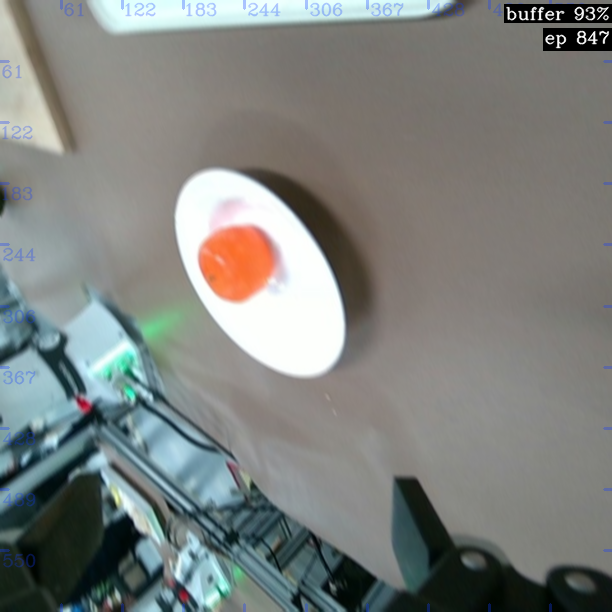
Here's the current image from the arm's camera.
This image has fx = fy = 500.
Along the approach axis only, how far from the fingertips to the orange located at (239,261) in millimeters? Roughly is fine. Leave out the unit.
277
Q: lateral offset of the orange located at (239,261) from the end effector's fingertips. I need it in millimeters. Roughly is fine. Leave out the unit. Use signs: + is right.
-25
